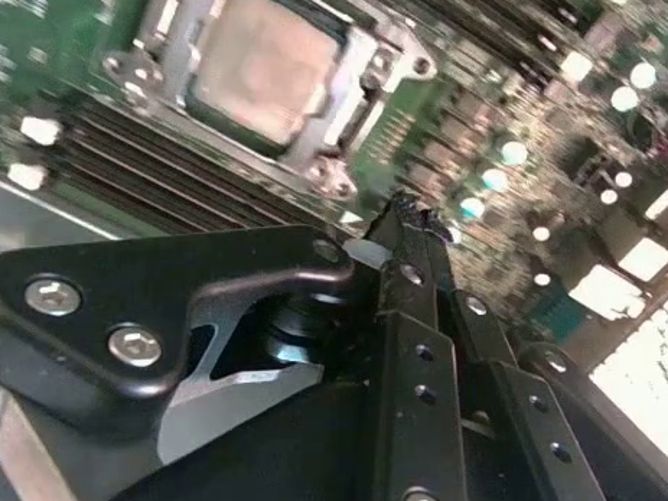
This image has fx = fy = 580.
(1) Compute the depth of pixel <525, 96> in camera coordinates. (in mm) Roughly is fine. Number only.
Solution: 204
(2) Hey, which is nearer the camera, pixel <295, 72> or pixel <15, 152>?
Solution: pixel <295, 72>
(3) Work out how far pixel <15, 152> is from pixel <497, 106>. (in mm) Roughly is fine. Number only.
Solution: 186
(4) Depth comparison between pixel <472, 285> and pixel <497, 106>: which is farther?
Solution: pixel <472, 285>
